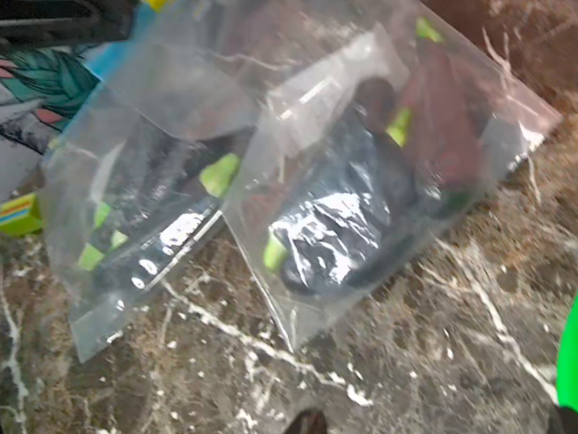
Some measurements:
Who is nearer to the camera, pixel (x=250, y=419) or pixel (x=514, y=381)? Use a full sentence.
Measured from the camera, the closer of pixel (x=250, y=419) and pixel (x=514, y=381) is pixel (x=514, y=381).
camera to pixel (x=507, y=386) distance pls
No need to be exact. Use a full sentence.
Pixel (x=507, y=386) appears at a camera distance of 283 mm.
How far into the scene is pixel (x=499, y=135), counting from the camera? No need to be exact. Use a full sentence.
From the lens, pixel (x=499, y=135) is about 338 mm away.
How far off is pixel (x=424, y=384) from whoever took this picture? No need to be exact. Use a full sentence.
The z-distance from the camera to pixel (x=424, y=384) is 317 mm.
